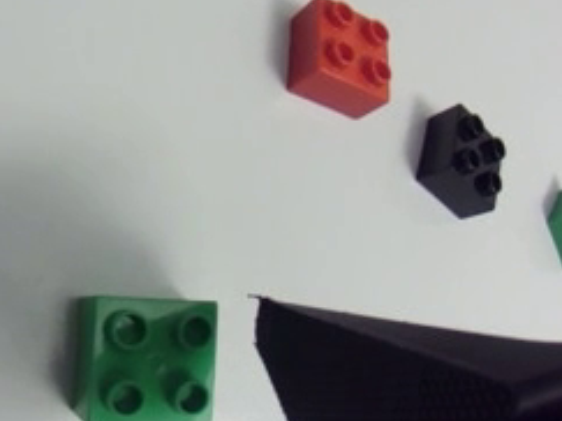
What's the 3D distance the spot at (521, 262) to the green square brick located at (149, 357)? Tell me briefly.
The distance is about 0.195 meters.
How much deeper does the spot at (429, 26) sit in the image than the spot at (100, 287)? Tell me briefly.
Close to 0.103 meters.
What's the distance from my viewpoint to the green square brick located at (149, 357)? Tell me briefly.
Close to 0.116 meters.
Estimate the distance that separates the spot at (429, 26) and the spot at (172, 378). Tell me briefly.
approx 0.196 meters
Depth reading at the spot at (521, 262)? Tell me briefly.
0.241 meters from the camera.
